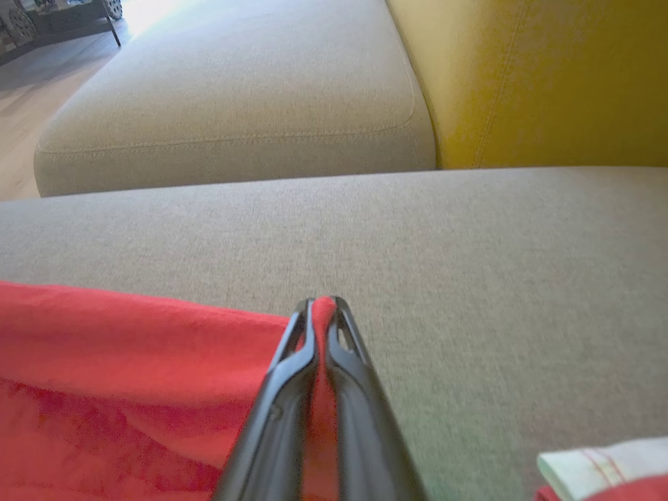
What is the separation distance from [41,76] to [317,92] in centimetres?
198.4

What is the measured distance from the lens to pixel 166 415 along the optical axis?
0.12 metres

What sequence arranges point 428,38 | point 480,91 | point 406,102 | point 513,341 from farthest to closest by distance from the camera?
point 428,38
point 406,102
point 480,91
point 513,341

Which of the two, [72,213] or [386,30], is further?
[386,30]

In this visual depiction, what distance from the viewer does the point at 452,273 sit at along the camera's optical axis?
0.651ft

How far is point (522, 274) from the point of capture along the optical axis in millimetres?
197

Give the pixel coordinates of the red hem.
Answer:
(79, 361)

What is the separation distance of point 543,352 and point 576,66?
0.31m

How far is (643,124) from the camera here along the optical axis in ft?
1.19

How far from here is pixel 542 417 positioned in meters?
0.14

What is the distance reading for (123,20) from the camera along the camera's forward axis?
2246mm

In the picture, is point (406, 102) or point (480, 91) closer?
point (480, 91)

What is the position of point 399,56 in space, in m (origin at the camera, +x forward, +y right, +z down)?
(0.540, 0.098, -0.289)

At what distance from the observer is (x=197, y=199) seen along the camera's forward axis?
0.935ft

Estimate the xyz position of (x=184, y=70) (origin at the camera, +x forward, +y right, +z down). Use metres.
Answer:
(0.502, -0.217, -0.259)

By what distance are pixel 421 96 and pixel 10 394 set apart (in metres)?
0.50

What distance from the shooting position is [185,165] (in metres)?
0.42

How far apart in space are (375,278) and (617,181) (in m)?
0.22
